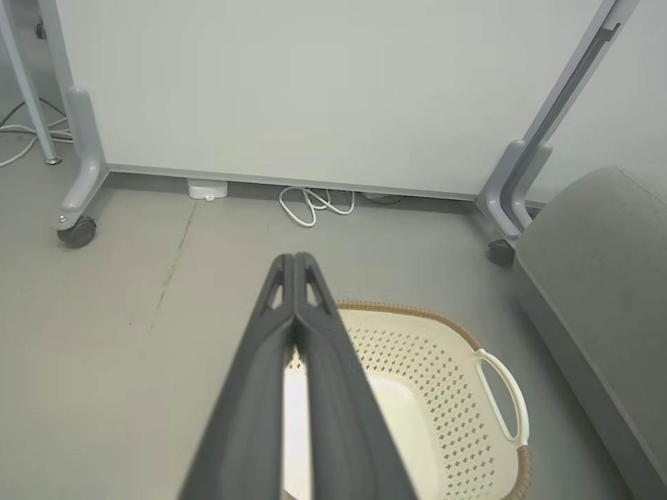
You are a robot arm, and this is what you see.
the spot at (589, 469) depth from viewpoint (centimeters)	53.8
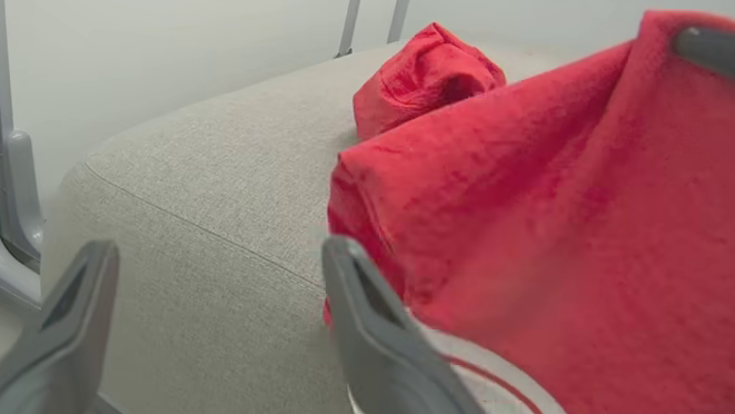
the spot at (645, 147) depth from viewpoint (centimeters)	22.6
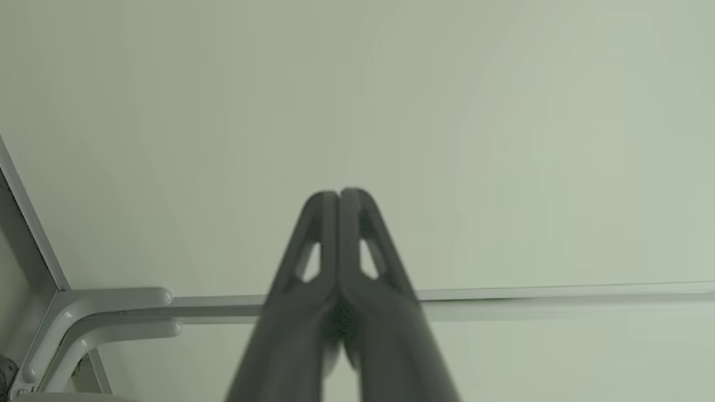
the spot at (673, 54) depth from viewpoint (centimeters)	68.4
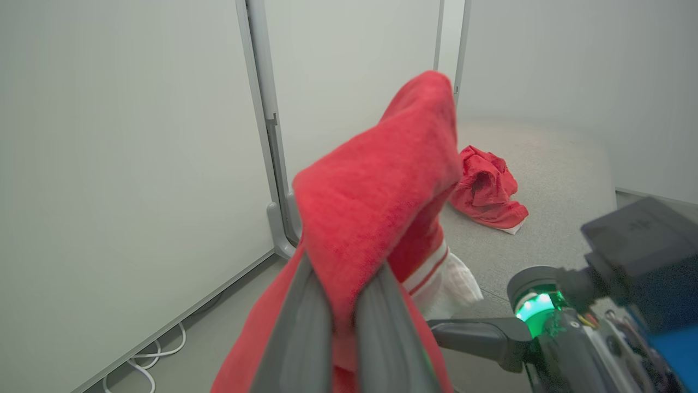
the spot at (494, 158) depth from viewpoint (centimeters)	51.1
